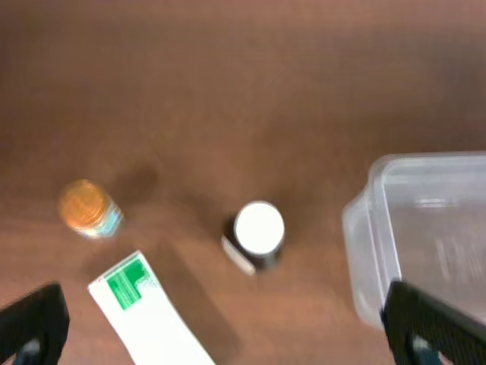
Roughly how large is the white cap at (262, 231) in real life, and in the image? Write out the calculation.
Real size ~ 3.2 cm
Endpoints: (241, 210), (277, 246)
Size in pixels = sqrt((277 - 241)**2 + (246 - 210)**2) = 51 px
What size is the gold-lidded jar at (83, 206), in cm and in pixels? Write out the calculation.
Real size ~ 5.9 cm
Endpoints: (63, 193), (117, 229)
Size in pixels = sqrt((117 - 63)**2 + (229 - 193)**2) = 65 px
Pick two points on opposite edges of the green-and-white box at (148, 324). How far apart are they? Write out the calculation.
Real size ~ 4.6 cm
Endpoints: (123, 341), (174, 308)
Size in pixels = sqrt((174 - 123)**2 + (341 - 308)**2) = 61 px
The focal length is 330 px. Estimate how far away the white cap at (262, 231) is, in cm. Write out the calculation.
Depth = focal length * real size / size in pixels = 330 * 3.2 / 51 = 20.7 cm
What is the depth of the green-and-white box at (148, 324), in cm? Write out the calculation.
Depth = focal length * real size / size in pixels = 330 * 4.6 / 61 = 24.9 cm
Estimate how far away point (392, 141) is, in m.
0.361
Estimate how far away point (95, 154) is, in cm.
34.6
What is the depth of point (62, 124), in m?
0.358
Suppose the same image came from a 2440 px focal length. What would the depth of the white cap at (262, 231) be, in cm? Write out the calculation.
Depth = focal length * real size / size in pixels = 2440 * 3.2 / 51 = 153.1 cm
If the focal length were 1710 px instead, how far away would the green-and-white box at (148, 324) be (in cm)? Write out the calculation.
Depth = focal length * real size / size in pixels = 1710 * 4.6 / 61 = 129.0 cm
